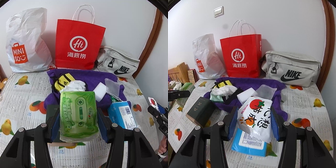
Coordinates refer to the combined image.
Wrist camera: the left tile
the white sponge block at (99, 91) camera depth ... 33 cm
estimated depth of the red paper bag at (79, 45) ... 36 cm
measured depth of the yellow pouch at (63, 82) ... 33 cm
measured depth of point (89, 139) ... 9 cm
